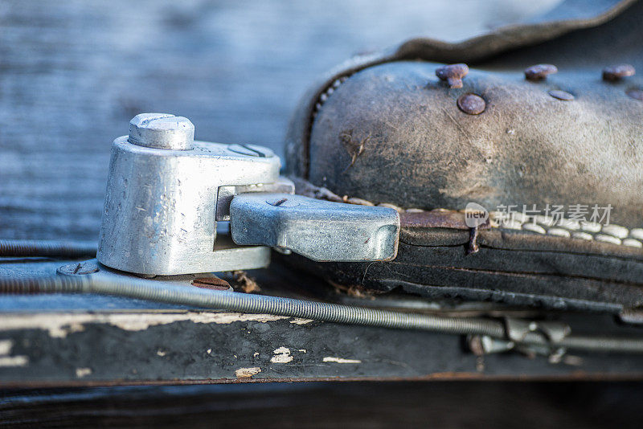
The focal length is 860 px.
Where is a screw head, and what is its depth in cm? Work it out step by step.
Pixel: (161, 131)
Edges: (129, 128), (194, 135)
Apparent span = sqrt((194 - 129)^2 + (135 - 128)^2) = 65 px
Actual span ≈ 2.1 cm
Depth = focal length * actual span / apparent span = 860 * 2.1 / 65 = 27.8 cm
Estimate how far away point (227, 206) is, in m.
0.288
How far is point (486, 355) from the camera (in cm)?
33.8
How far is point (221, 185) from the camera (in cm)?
28.5
